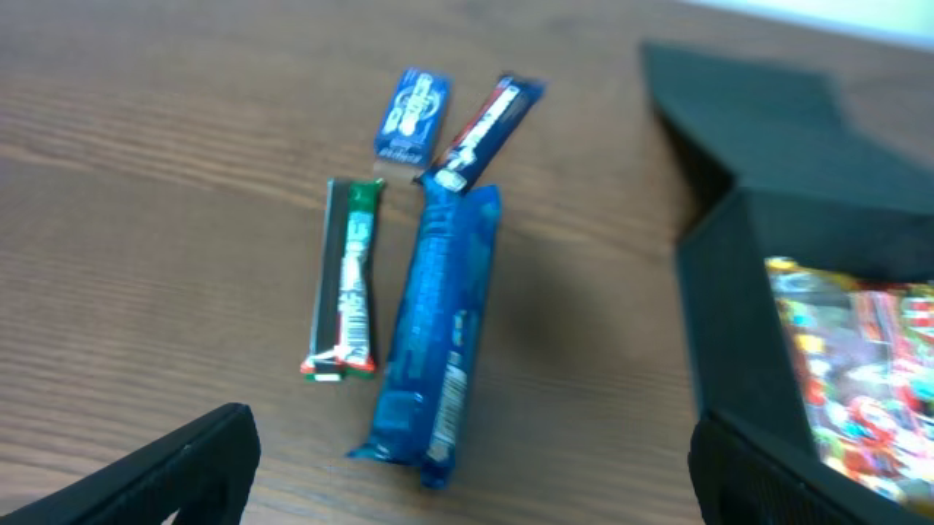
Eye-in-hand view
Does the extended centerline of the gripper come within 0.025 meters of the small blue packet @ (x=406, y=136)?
No

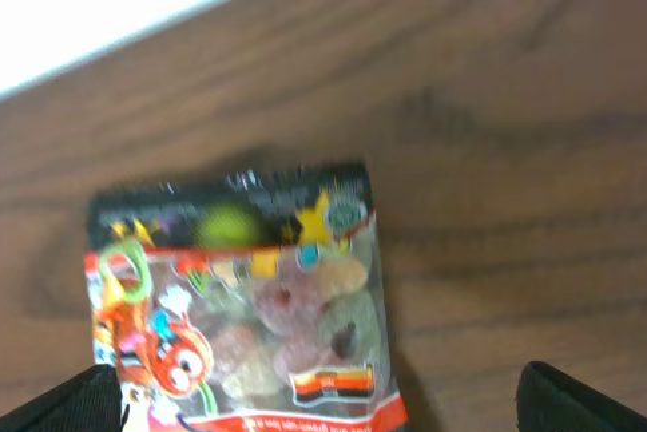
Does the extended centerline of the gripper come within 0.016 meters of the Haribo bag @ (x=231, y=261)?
No

